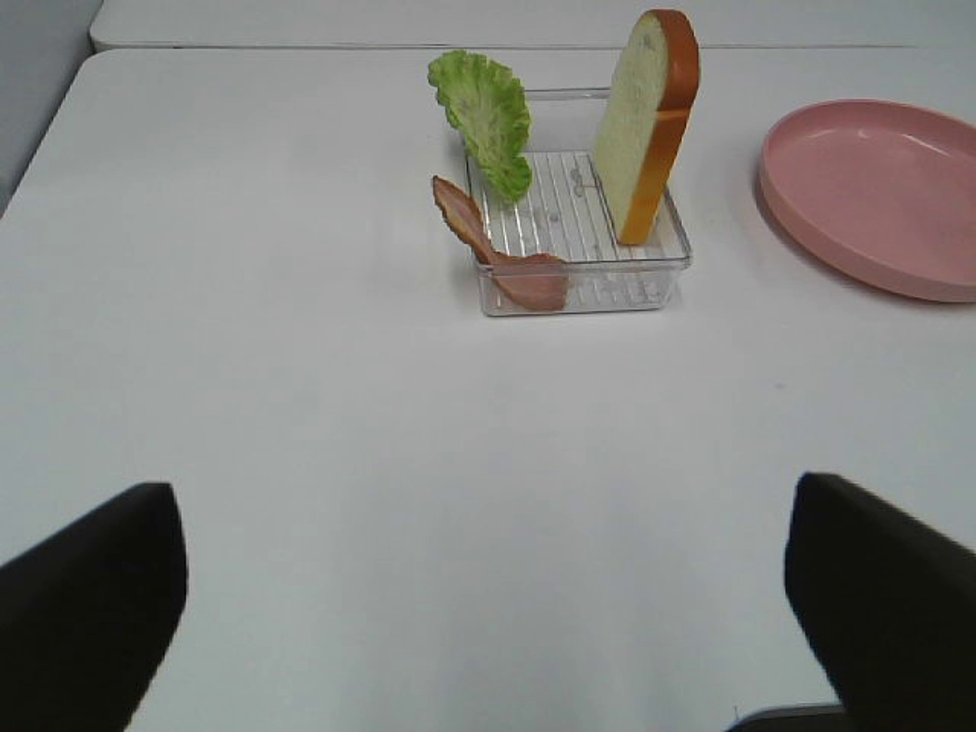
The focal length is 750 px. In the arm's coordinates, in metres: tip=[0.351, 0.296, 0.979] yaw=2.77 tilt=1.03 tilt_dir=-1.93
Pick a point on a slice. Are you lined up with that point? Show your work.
Slice: at (656, 75)
Spot straight below the gripper: below the image
Error right in the image: about 0.107 m
Error up in the image: about 0.355 m
Image right, in the arm's axes = (cos(yaw), sin(yaw)) = (cos(2.77), sin(2.77)) = (-0.932, 0.363)
Image up, in the arm's axes = (-sin(yaw), cos(yaw)) = (-0.363, -0.932)
Move = error right * image right + error up * image up = 0.107 * (-0.932, 0.363) + 0.355 * (-0.363, -0.932) = (-0.229, -0.292) m
Goal = tip + move = (0.351, 0.296) + (-0.229, -0.292) = (0.122, 0.004) m
Length of the move = sqrt((-0.229)^2 + (-0.292)^2) = 0.371 m
Lined up (within 0.02 m)? 0.371 >= 0.02, so no
